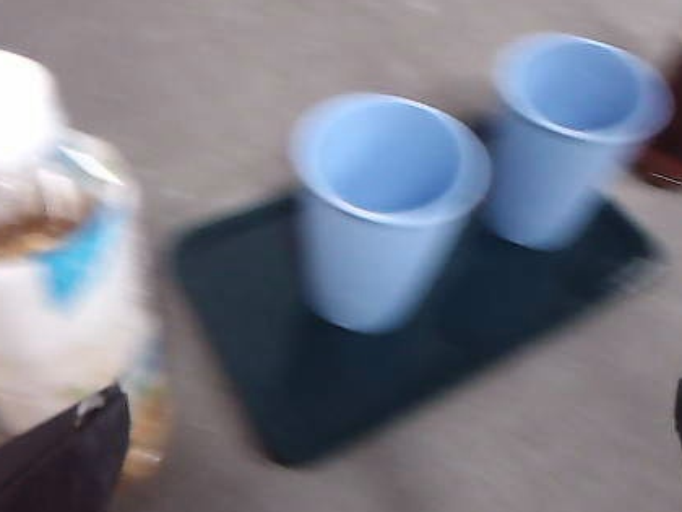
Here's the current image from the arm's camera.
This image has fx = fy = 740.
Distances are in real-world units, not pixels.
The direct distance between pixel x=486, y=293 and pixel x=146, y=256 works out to 19.7cm.
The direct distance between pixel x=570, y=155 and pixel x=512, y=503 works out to 17.7cm.
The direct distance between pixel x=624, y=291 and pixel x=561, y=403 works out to 9.2cm.
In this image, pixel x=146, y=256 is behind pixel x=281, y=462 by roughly 7.3cm.
